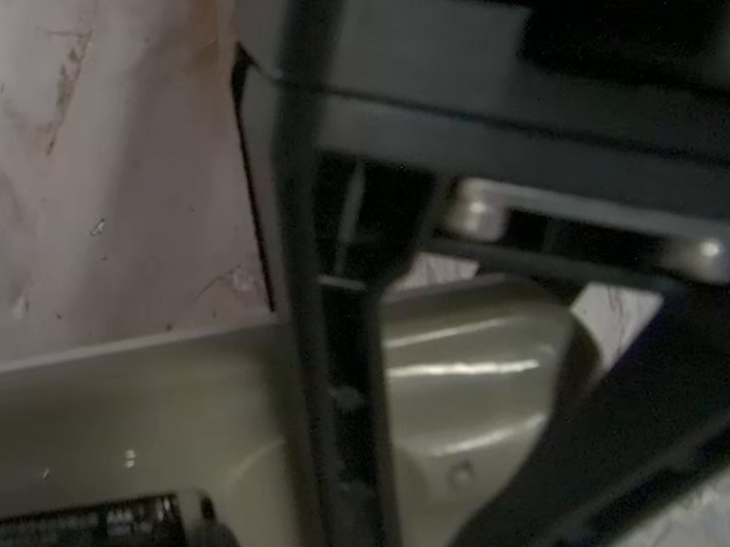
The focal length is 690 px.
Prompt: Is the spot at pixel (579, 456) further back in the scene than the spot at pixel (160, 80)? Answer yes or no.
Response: No.

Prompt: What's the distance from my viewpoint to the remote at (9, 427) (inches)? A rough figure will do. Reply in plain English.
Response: Depth: 4 inches.

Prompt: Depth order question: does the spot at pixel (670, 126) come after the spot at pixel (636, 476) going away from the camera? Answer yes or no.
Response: No.

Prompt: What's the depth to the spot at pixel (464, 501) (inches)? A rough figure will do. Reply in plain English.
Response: Maybe 4 inches.

